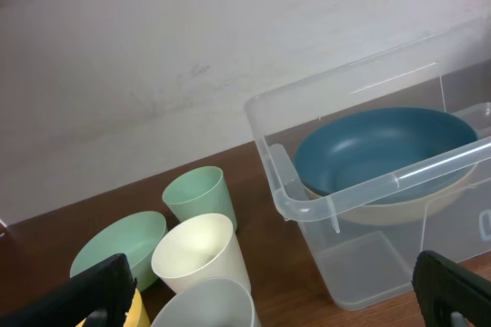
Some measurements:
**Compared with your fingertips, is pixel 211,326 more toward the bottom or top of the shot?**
Bottom.

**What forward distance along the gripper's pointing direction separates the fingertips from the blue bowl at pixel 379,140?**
0.322 m.

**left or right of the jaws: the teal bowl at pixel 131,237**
Left.

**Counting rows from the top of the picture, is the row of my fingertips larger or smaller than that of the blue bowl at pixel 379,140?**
Larger.

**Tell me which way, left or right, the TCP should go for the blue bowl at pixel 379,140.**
Right.

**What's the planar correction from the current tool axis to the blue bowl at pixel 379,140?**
Right: 0.147 m, then down: 0.082 m.

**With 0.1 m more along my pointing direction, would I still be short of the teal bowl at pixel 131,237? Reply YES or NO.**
YES.

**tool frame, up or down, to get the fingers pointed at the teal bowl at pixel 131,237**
Down.

